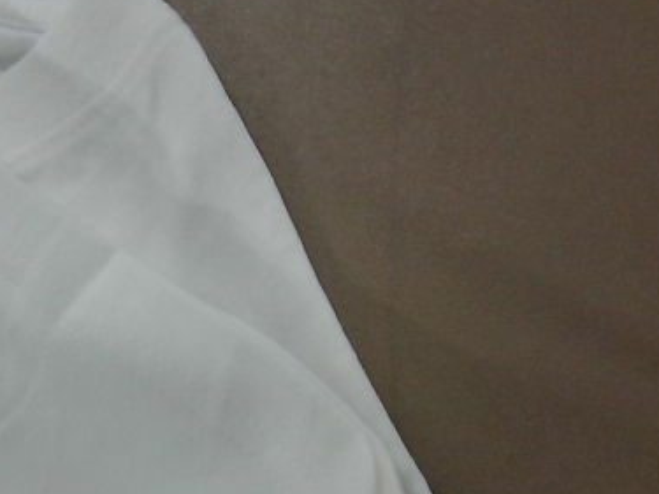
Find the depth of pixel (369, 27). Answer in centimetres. 19.4 centimetres.
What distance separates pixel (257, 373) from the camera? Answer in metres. 0.173 metres.
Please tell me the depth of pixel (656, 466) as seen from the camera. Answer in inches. 6.4 inches.
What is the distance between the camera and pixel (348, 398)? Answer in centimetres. 17.3 centimetres.
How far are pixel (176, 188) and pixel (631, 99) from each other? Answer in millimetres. 102 millimetres.
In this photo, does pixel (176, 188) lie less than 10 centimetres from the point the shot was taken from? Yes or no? No.
